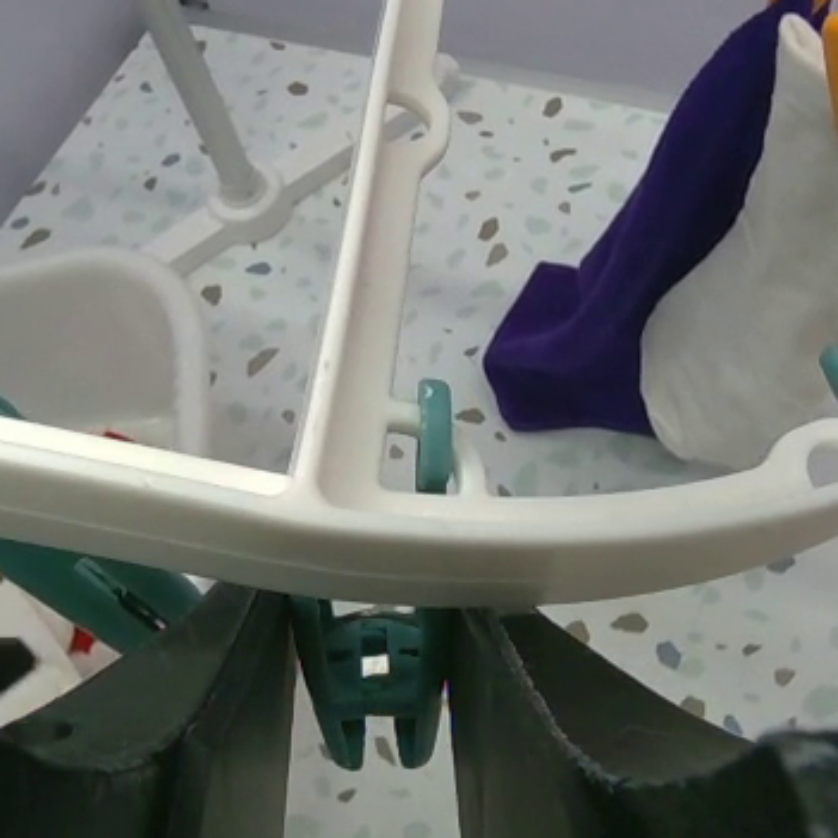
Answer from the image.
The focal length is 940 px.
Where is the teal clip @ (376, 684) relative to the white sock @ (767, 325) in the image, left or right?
left

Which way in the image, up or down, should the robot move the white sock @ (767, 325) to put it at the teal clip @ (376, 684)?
down

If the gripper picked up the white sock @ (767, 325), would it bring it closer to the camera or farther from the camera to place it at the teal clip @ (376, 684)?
closer

